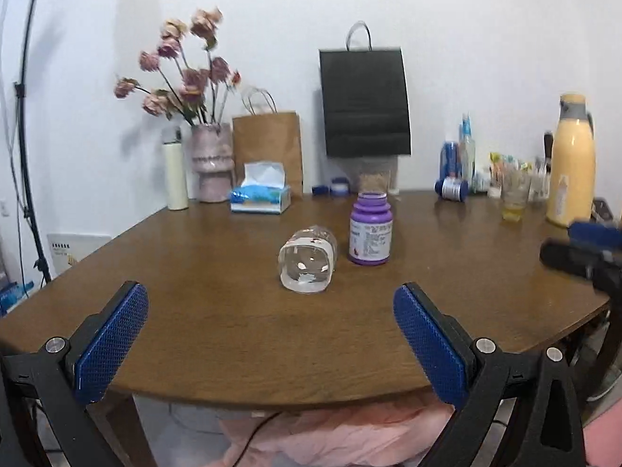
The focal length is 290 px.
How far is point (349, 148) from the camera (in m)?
0.80
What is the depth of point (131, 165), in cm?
98.6
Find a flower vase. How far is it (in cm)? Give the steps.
Location: (213, 163)
Opposite edges: (192, 164), (233, 161)
Size in the image = sqrt((233 - 192)^2 + (164 - 161)^2) = 41 px
Physical size: about 12.6 cm
Depth = focal length * physical size / size in the image = 290 * 12.6 / 41 = 89.1 cm
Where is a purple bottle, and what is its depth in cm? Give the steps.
Location: (370, 216)
Opposite edges: (369, 265), (372, 192)
Size in the image = sqrt((372 - 369)^2 + (265 - 192)^2) = 73 px
Physical size: about 10.4 cm
Depth = focal length * physical size / size in the image = 290 * 10.4 / 73 = 41.3 cm
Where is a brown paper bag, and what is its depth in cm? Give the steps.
Location: (270, 135)
Opposite edges: (233, 146), (300, 143)
Size in the image = sqrt((300 - 233)^2 + (146 - 143)^2) = 67 px
Physical size: about 20.7 cm
Depth = focal length * physical size / size in the image = 290 * 20.7 / 67 = 89.6 cm
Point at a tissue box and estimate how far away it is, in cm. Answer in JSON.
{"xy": [254, 199], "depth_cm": 71.3}
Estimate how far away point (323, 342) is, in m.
0.24
